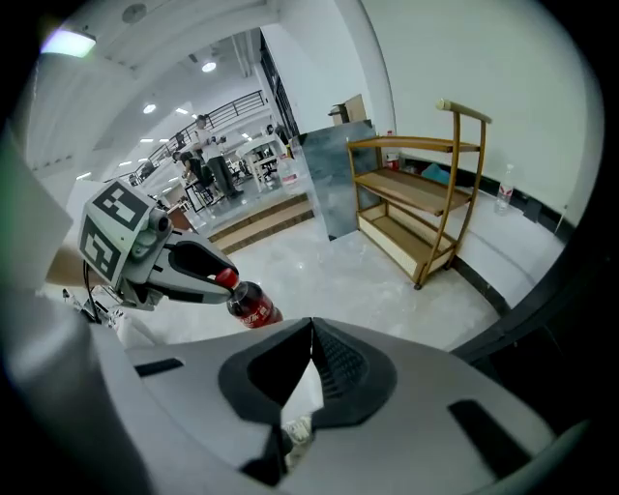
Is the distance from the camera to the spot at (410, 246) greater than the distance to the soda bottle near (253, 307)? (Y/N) Y.
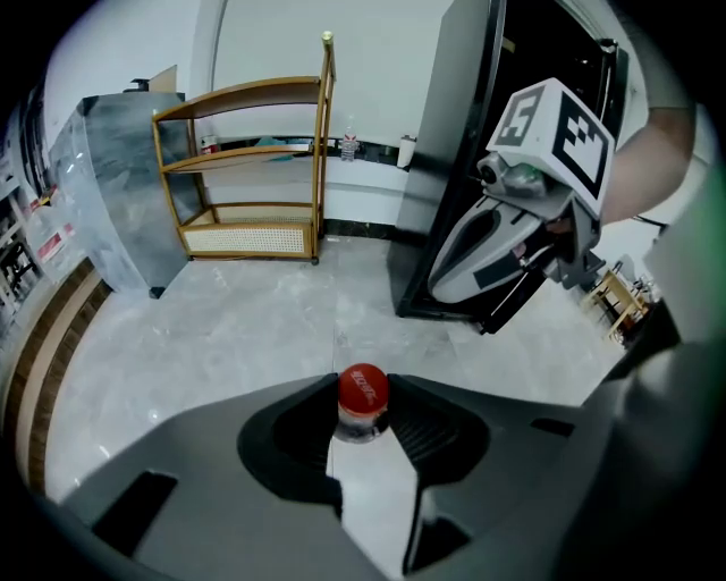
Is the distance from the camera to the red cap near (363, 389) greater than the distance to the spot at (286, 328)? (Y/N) N.
